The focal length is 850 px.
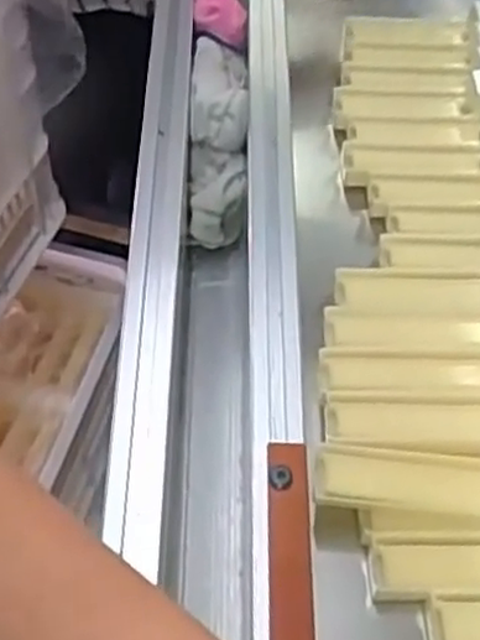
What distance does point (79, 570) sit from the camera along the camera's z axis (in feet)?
1.069

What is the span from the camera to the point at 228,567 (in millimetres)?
526

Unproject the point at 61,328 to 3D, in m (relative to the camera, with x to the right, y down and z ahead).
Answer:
(-0.234, 0.011, 1.116)

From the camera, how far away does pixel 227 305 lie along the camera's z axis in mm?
640

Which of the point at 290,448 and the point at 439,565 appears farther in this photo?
the point at 439,565

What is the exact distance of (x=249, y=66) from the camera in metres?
0.632

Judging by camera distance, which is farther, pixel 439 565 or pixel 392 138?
pixel 392 138

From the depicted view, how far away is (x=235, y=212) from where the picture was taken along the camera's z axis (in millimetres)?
641

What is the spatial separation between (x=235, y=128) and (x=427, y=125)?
0.218m

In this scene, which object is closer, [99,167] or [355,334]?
[355,334]

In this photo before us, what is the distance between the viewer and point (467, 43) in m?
0.810

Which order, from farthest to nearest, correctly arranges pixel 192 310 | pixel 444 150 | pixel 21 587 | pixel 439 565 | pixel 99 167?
pixel 99 167
pixel 444 150
pixel 192 310
pixel 439 565
pixel 21 587

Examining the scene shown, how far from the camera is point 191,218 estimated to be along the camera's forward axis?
2.070 ft

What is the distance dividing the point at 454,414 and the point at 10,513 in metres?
0.316

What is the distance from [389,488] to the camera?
52.1 centimetres

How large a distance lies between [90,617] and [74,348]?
0.806 meters

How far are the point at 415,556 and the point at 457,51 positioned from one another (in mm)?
500

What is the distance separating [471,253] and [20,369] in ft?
2.068

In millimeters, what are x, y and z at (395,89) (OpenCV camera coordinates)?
(142, -211, 773)

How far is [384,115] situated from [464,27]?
5.99 inches

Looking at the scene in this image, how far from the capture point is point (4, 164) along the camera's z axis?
734 millimetres

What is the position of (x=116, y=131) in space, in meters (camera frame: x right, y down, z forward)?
(-0.167, -0.255, 1.153)

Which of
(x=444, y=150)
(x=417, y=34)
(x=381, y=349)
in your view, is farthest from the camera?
(x=417, y=34)
